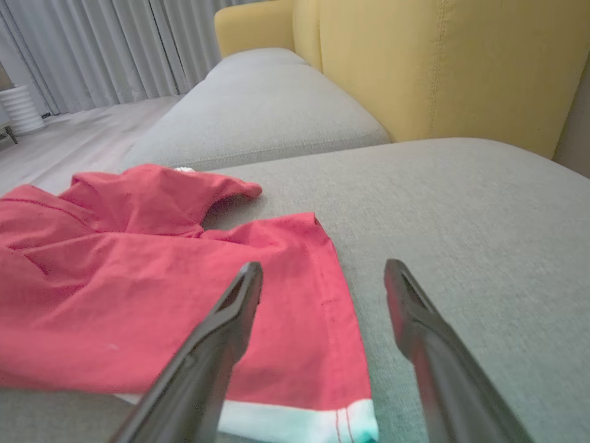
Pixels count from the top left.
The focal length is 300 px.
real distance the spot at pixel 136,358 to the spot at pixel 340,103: 70.1 centimetres
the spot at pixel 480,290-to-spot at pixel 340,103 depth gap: 55.0 centimetres
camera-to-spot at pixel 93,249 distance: 19.1 centimetres
